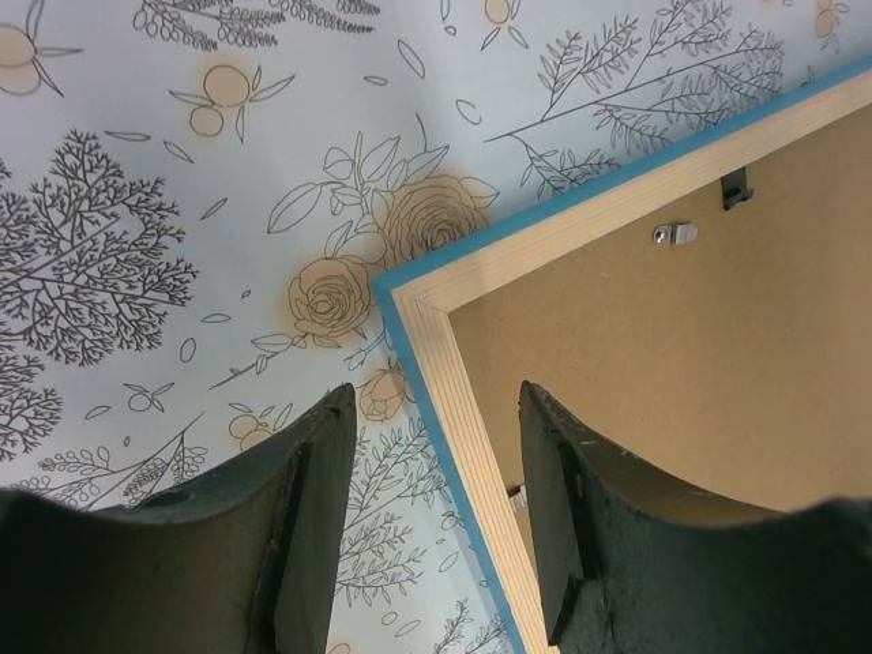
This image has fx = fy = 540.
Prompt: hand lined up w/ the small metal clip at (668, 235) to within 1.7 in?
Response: no

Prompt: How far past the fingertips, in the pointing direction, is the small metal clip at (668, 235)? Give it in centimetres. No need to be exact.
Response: 8 cm

